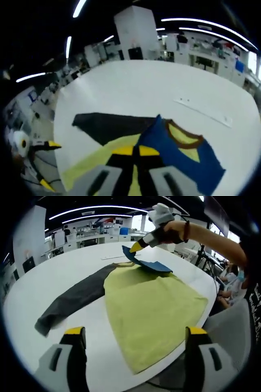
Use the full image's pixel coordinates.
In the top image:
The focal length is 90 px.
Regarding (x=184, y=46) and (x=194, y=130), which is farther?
(x=184, y=46)

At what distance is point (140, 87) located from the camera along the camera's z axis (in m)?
0.48

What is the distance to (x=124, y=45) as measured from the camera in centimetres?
239.5

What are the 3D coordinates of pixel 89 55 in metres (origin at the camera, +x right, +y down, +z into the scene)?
(-2.878, -3.316, 4.340)

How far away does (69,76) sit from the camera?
3412mm

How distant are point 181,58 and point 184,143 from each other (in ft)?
7.08

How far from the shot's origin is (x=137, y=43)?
6.820ft

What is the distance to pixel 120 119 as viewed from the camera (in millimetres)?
321

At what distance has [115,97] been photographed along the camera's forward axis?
0.46 metres

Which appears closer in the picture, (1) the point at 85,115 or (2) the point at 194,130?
(2) the point at 194,130

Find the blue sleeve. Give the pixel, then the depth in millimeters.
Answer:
(175,151), 188 millimeters

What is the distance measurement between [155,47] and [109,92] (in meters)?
2.27

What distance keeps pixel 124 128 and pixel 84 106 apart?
32.0 cm

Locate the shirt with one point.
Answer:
[102, 163]

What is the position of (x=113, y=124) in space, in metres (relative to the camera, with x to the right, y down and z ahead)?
(-0.074, 0.068, 0.307)

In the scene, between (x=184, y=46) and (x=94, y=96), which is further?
(x=184, y=46)

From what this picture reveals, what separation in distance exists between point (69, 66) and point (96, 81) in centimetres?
519.1

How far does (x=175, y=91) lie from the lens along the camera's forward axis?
39.1cm

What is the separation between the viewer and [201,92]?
34.8 cm
